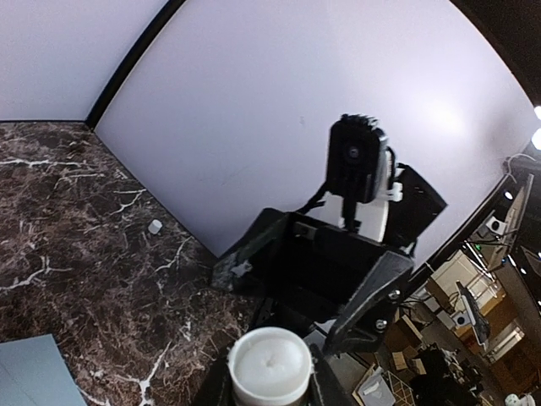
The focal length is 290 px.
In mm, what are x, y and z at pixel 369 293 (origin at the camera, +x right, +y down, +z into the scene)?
(54, 45, 136)

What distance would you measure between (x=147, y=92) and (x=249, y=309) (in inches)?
25.44

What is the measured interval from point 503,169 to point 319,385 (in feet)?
2.767

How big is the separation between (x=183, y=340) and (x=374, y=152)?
1.404 feet

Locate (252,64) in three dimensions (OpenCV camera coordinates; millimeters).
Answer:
(-28, -354, 678)

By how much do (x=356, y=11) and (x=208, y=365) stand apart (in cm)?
84.2

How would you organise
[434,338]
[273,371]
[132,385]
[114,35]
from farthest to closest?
[434,338] → [114,35] → [132,385] → [273,371]

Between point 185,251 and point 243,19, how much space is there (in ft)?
1.985

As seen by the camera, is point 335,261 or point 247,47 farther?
point 247,47

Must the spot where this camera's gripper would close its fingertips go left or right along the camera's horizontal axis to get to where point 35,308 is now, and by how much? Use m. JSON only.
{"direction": "left", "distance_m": 0.302}

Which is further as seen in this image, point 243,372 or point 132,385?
point 132,385

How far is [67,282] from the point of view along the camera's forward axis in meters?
0.355

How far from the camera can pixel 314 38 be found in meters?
0.636

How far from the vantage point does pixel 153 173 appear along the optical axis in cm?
79.0

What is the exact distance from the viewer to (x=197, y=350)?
443 millimetres

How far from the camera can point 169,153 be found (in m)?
0.768

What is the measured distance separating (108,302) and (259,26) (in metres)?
0.703

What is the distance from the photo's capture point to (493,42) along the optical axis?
5.311 feet

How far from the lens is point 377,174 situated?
0.175 metres

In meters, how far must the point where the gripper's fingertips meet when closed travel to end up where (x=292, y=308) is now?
0.118

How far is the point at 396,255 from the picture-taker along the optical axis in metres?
0.163

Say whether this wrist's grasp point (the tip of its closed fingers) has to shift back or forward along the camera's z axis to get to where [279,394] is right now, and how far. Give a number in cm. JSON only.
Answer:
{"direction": "back", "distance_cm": 3.0}

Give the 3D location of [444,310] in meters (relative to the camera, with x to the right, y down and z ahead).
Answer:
(0.527, 0.309, 0.695)

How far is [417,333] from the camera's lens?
10.238ft

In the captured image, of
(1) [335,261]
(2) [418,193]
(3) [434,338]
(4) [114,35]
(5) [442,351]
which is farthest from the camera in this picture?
(3) [434,338]

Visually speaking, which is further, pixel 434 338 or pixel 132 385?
pixel 434 338

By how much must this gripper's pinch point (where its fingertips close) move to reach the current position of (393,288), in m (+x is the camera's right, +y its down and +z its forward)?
(0.071, -0.007, 0.055)
